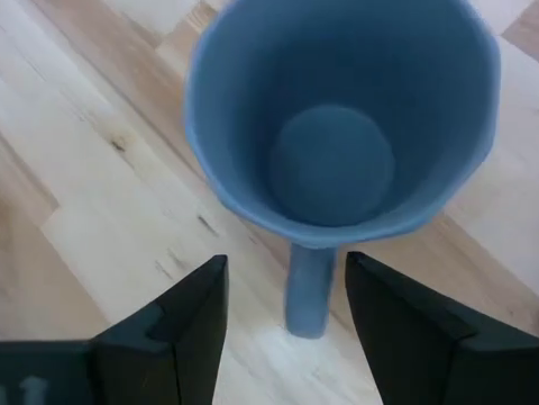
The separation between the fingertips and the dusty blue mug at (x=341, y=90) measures 9 cm.
